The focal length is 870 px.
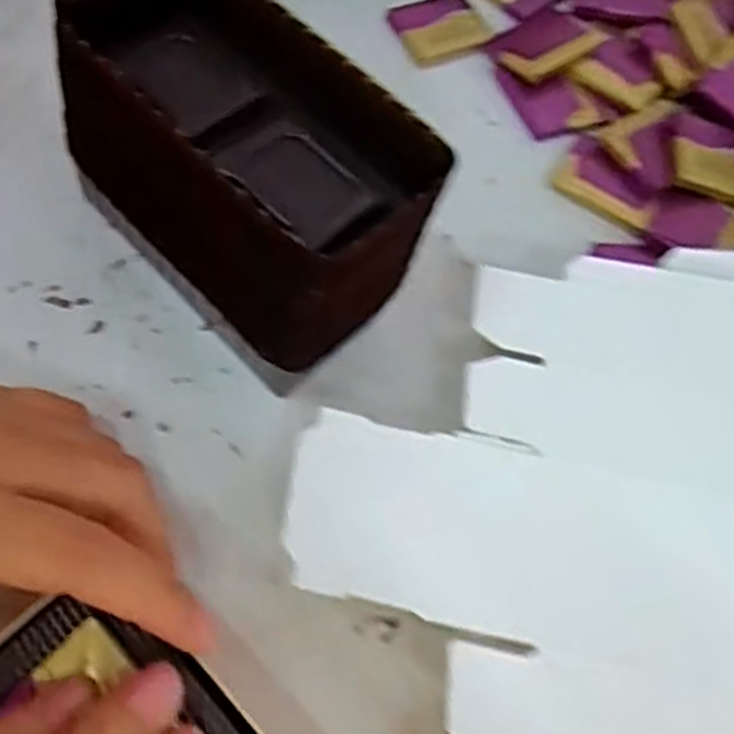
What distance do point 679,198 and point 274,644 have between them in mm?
223

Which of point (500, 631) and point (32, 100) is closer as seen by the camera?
point (500, 631)

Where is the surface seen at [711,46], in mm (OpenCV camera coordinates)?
(139, -133, 360)

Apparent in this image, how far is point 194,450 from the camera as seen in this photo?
0.272m

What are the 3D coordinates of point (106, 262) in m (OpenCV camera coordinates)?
(-0.091, -0.037, 0.290)

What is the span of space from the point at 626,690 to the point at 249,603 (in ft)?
0.332

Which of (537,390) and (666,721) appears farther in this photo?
(537,390)

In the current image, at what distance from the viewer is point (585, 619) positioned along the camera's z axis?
0.251m

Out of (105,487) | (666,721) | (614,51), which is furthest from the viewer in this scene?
(614,51)

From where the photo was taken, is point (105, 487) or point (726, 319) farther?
point (726, 319)

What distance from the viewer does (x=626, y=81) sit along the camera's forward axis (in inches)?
14.31

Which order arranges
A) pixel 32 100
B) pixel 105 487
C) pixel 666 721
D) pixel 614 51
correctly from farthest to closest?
pixel 614 51 → pixel 32 100 → pixel 666 721 → pixel 105 487

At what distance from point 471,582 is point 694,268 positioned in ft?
0.430

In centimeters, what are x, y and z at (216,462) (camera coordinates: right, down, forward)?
(-4.8, 2.9, 27.2)

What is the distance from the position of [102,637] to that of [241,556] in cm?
5.4

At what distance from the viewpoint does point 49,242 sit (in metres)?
0.286

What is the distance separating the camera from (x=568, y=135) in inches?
13.97

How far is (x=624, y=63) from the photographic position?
371 millimetres

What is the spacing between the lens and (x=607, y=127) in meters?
0.348

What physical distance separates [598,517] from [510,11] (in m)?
0.230

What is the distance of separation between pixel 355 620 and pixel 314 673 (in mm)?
18

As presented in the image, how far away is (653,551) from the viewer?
0.263 m

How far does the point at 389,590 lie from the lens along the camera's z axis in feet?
0.795
